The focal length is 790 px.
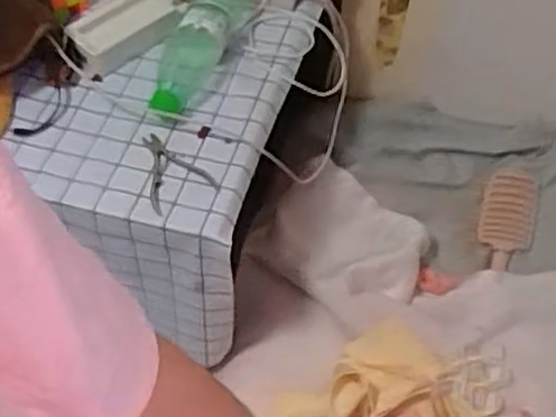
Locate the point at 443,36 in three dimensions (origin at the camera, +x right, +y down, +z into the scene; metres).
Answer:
(0.244, -0.256, 1.225)

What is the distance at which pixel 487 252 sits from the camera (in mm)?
1099

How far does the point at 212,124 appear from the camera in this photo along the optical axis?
875 mm

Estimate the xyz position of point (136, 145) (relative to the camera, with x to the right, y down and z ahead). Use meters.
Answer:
(-0.157, -0.069, 0.861)

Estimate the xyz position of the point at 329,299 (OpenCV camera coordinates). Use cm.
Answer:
(6.2, 11.6, 99.8)

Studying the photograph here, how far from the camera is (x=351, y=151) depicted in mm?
1138

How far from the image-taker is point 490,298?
1.018m

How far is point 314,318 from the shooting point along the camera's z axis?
99.4 centimetres

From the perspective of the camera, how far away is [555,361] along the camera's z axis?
977 millimetres

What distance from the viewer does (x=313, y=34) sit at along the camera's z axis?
99.6cm

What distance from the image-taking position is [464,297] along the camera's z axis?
101.9 cm

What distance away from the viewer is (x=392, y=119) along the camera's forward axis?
3.823 ft
